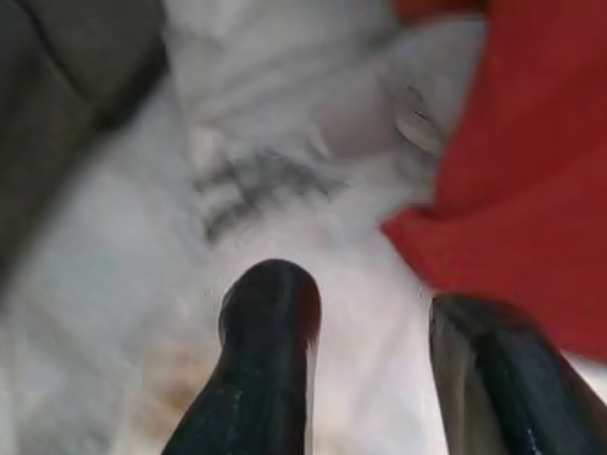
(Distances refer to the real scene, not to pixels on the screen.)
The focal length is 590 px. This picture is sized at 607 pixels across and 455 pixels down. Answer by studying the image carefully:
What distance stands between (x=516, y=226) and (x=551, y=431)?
0.483 metres

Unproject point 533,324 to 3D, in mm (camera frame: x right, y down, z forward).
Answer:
(30, 13, 75)

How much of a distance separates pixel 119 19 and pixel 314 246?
366 millimetres

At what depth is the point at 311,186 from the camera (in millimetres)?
787

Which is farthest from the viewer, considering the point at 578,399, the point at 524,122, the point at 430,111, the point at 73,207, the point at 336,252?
the point at 73,207

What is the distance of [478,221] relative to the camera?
538mm

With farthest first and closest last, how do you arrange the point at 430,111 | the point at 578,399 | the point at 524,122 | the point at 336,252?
the point at 336,252 > the point at 430,111 > the point at 524,122 > the point at 578,399

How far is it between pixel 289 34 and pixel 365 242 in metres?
0.346

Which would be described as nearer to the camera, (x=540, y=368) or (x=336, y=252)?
(x=540, y=368)

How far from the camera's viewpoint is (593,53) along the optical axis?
37.7 centimetres

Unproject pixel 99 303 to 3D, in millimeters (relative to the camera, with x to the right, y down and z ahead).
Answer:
(-268, 100, 785)

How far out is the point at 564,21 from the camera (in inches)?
14.92

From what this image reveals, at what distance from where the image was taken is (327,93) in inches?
32.92

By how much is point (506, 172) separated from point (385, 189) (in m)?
0.290

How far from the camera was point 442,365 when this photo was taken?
0.318 ft

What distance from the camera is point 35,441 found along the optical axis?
0.728 meters

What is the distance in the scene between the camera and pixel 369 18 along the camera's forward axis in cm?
87.7

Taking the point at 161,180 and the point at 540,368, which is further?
the point at 161,180

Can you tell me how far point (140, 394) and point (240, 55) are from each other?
0.494 meters

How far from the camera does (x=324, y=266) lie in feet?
2.420

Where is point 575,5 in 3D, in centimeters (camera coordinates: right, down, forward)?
(16.9, -13.8, 36.8)

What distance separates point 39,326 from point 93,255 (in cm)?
11.6

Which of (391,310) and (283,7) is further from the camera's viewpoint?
(283,7)
